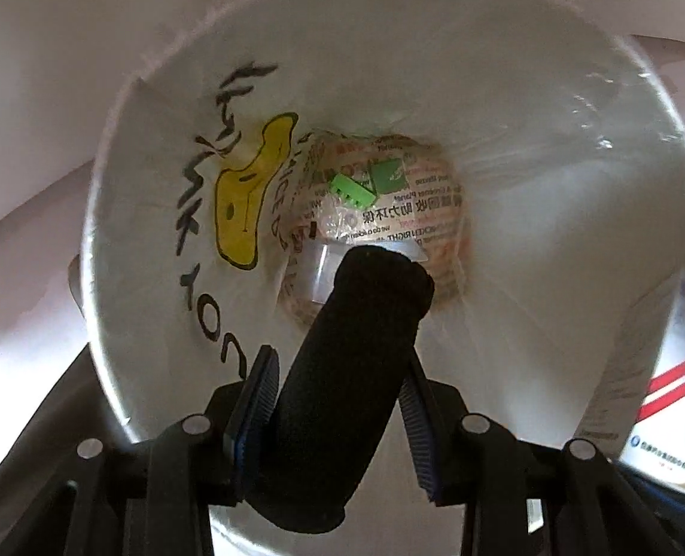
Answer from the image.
Compute the norm of the vector from the white plastic bag at pixel (545, 251) to the black foam cylinder at pixel (342, 383). I need it in millimeters. A rough figure will do.
Answer:
206mm.
Guess how far the white plastic bag at pixel (545, 251) is from the lens. I need it in millimeters. A rough figure will do.
Answer:
233mm.
From where the camera sits, does the surface at (270, 101) lie nearer than the black foam cylinder at pixel (342, 383)? Yes or no?
Answer:
No.
Which is closer: the surface at (468, 465), the surface at (555, 274)?
Answer:
The surface at (468, 465).
What is the depth value of the surface at (343, 470) (millimeters)? A rough figure will do.
Answer:
87mm.
